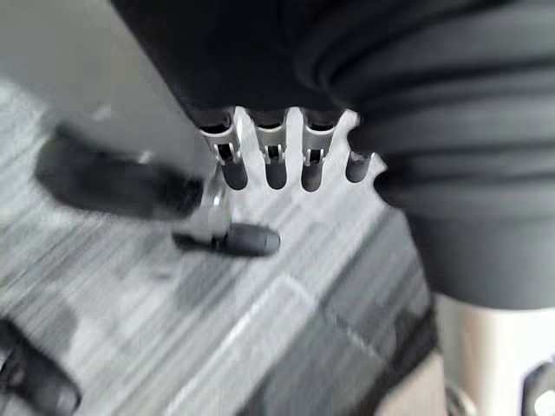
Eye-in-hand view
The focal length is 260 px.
Input: What's the distance to point (229,282) from the camera position?
a: 8.0 in b: 4.8 in c: 22.2 in d: 13.3 in
Output: c: 22.2 in
Input: Now determine: point (277,377) or point (99,98), which is farther from the camera?
a: point (99,98) b: point (277,377)
Output: b: point (277,377)
Input: When you look at this photo, can you tell me which of the two, point (244,100) or point (297,265), is positioned farther away from the camera that took it?
a: point (297,265) b: point (244,100)
Output: a: point (297,265)
Input: Between point (106,125) and point (294,203), which is further from where the shot was taken?
a: point (294,203) b: point (106,125)
Output: a: point (294,203)
Input: What is the direct line distance between point (229,282) and point (297,265)?
a: 6.0 in b: 3.2 in
Output: a: 6.0 in
Input: What's the 3D distance point (244,100) to point (277,377)?
a: 11.6 in b: 23.7 in c: 5.7 in d: 2.8 in
Output: b: 23.7 in
